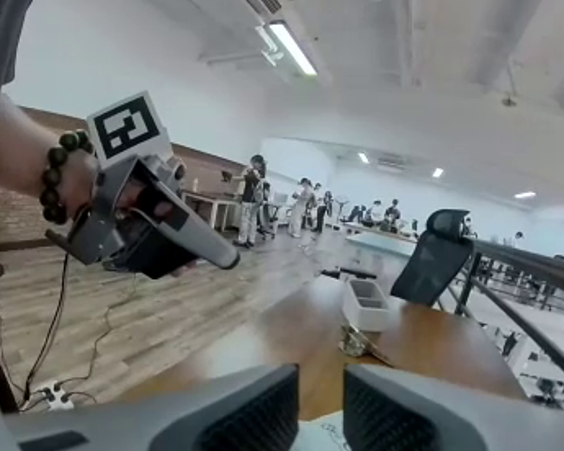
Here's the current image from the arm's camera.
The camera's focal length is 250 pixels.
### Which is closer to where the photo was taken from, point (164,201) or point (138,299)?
Point (164,201)

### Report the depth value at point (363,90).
3.93 m

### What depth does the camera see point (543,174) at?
2.60 m

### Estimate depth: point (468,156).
3.23 m

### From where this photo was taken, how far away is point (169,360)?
1.26 m

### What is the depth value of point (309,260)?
4.03 m

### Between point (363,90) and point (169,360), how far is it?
4.64 m

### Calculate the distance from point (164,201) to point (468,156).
4.46 m

